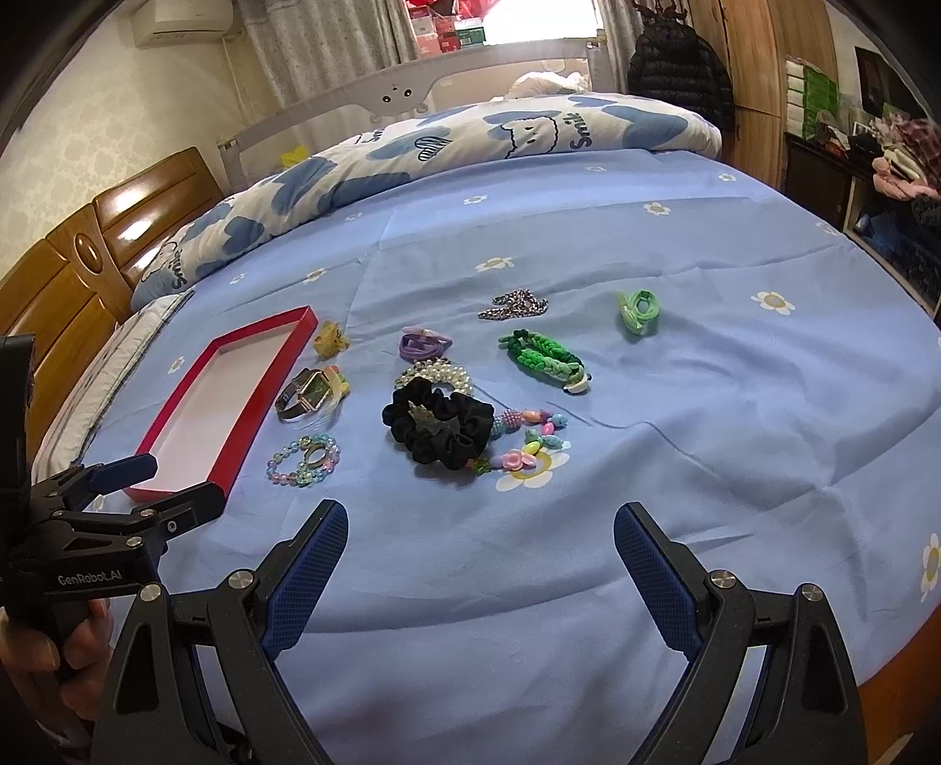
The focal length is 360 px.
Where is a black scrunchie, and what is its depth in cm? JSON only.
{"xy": [465, 445], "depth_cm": 21.9}
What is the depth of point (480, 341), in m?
0.33
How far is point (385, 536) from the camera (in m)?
0.21
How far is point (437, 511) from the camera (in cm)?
21.4
